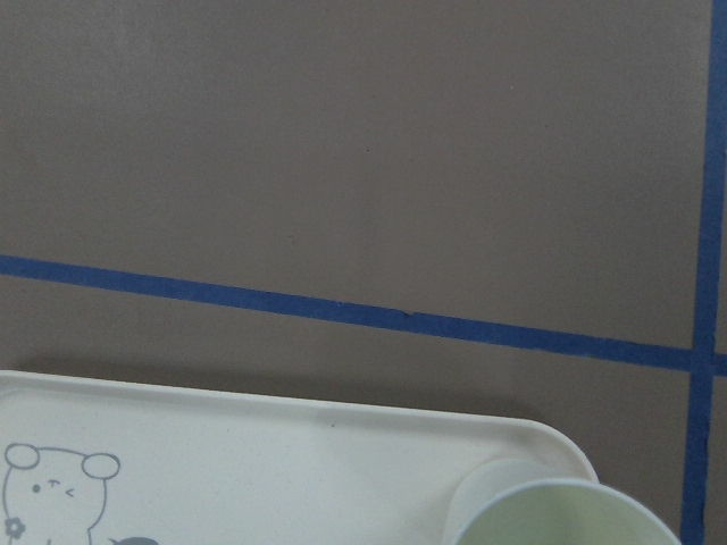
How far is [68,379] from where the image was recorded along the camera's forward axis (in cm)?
25.0

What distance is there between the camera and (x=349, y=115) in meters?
0.267

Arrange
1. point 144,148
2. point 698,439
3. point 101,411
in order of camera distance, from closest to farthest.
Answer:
point 698,439, point 101,411, point 144,148

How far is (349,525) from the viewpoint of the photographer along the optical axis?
0.771 feet

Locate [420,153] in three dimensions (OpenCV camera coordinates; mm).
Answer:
(28, -60, 260)

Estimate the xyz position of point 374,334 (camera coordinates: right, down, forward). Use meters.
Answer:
(0.005, 0.028, 0.250)

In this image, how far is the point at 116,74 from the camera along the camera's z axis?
282 mm

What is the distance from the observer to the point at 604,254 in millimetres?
245

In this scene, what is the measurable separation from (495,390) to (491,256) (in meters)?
0.062

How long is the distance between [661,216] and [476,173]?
0.287 ft

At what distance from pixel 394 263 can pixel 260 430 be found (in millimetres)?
100

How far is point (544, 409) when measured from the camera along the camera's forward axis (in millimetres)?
238

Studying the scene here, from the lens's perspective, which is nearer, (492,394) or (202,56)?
(492,394)

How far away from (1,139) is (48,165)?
0.033m

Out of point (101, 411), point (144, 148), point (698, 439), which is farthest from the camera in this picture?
point (144, 148)

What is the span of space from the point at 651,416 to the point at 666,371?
21 millimetres

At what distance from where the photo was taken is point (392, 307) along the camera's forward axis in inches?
9.88

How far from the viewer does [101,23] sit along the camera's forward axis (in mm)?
287

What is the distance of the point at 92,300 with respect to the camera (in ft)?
0.870

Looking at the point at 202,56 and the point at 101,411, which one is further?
the point at 202,56

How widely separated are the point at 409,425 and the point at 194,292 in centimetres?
12.2

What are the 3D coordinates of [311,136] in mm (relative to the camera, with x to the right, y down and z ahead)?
(-26, -70, 267)

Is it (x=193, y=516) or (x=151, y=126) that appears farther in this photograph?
(x=151, y=126)
